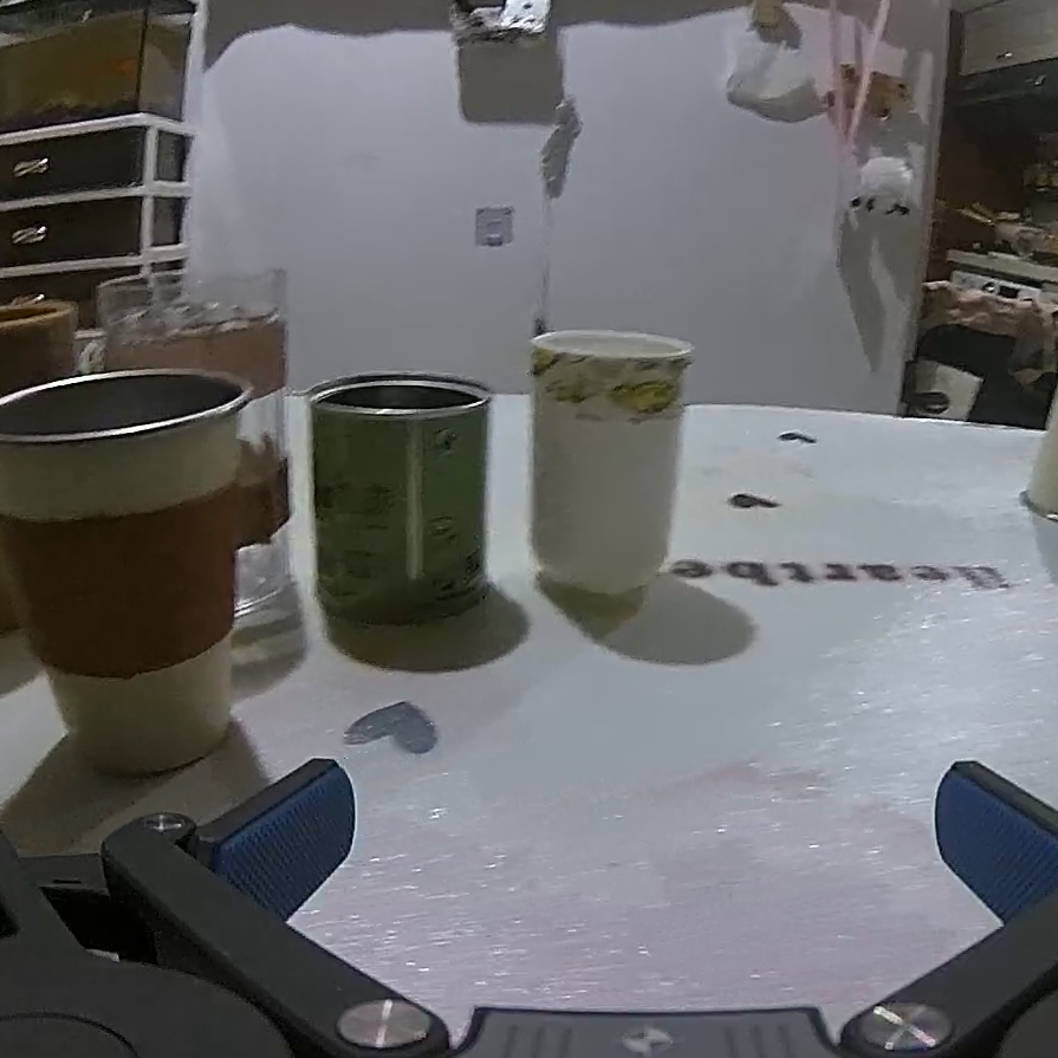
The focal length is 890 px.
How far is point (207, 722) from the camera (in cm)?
23.0
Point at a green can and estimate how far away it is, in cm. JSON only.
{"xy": [400, 443], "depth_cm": 29.9}
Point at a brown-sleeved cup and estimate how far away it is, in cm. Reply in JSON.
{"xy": [111, 475], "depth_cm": 17.9}
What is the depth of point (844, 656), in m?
0.329
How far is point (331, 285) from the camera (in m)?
1.171
